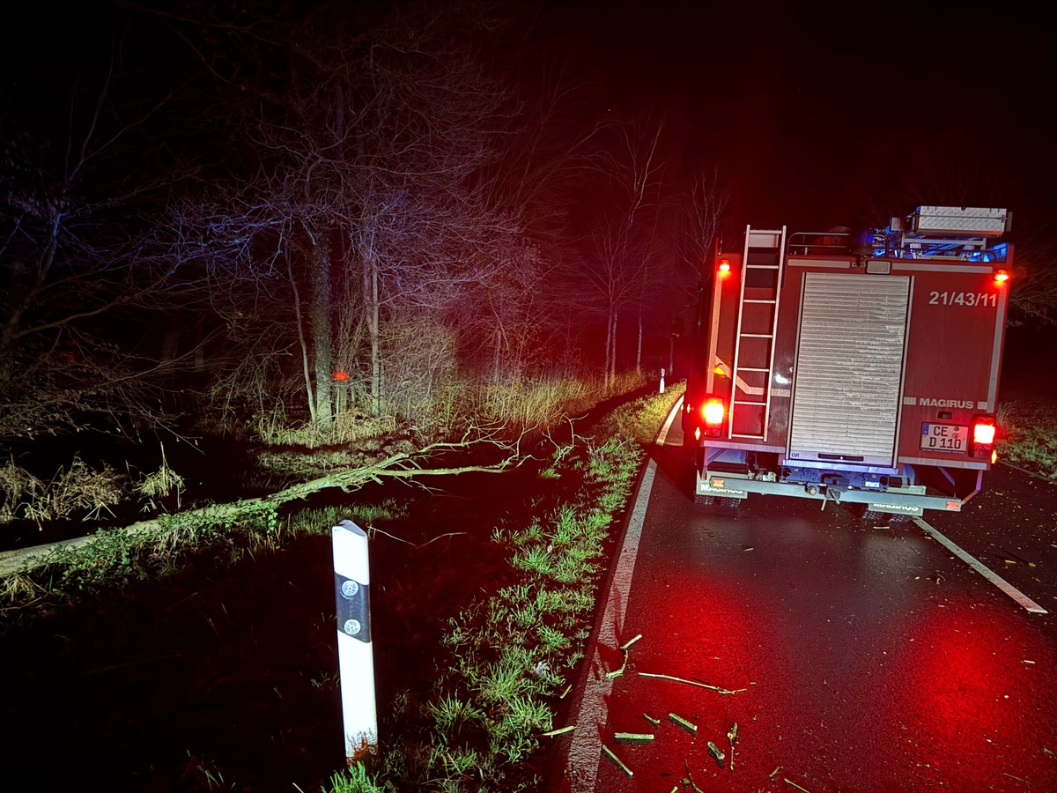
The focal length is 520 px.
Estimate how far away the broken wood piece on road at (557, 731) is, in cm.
283.4
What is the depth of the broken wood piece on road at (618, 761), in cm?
268.0
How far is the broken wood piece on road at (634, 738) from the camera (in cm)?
281.6
